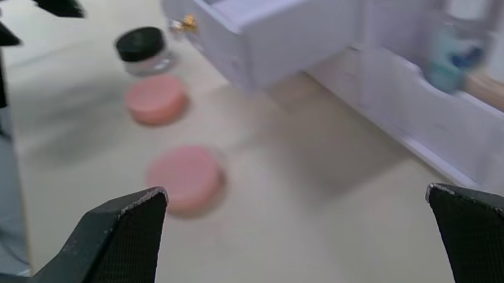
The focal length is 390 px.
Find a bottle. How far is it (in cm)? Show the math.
Pixel: (459, 42)
Edge pixels: (437, 24), (486, 34)
Apparent span = sqrt((486 - 437)^2 + (34 - 24)^2) = 50 px
Actual span: about 2.9 cm
Distance = focal length * actual span / apparent span = 390 * 2.9 / 50 = 22.6 cm
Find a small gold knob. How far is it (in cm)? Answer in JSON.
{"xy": [187, 26], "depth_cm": 27.1}
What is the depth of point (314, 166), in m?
0.288
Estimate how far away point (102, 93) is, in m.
0.385
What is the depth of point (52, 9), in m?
0.349
